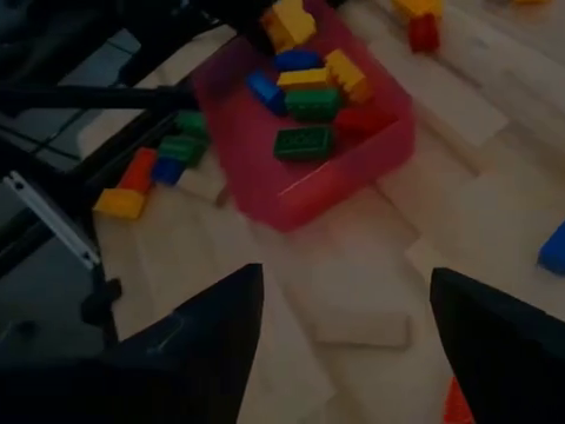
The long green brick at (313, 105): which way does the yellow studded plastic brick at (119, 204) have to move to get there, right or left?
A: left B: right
B
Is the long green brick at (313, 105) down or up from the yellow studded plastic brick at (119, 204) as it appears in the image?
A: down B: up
B
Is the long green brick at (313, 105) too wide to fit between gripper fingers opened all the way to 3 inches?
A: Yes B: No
B
